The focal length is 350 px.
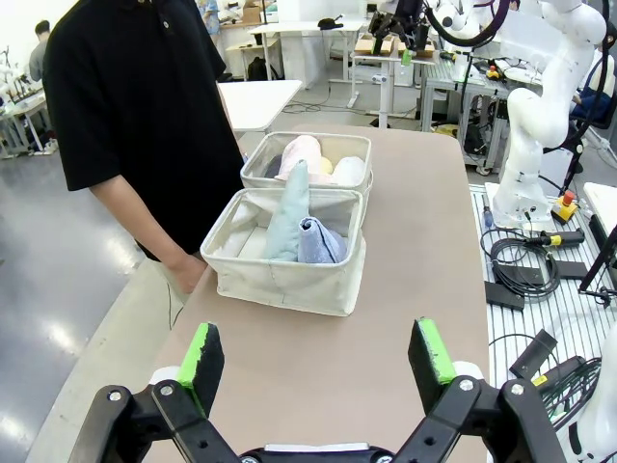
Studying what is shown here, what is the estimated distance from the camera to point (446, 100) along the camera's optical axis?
2619 mm

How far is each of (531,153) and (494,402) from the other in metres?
0.99

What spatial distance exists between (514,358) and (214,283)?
2.288ft

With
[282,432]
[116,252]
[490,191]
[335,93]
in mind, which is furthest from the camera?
[335,93]

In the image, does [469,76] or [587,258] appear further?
[469,76]

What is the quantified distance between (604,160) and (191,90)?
12.574 ft

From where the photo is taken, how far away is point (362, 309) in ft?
2.12

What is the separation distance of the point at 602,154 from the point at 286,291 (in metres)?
3.84

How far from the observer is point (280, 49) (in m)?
3.92

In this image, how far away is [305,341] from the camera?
0.60 m

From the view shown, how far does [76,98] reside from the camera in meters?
0.51

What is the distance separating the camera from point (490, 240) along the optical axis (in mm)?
945

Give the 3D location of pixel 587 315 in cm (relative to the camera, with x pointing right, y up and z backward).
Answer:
(75.3, -21.7, -70.2)

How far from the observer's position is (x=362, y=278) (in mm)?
700

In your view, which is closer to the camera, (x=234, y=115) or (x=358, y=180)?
(x=358, y=180)

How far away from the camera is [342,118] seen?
3.38 meters

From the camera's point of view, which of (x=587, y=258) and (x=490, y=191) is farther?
(x=490, y=191)

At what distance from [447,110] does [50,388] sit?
3.39 metres

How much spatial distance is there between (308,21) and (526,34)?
2.46m

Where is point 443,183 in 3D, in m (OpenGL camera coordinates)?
(0.383, 0.144, -0.920)

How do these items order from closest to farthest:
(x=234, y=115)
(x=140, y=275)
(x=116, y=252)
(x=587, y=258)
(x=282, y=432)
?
(x=282, y=432) < (x=587, y=258) < (x=234, y=115) < (x=140, y=275) < (x=116, y=252)

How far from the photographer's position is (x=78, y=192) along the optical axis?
9.149 feet

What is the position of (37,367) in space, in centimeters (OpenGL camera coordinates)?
(-156.2, -76.3, -148.1)
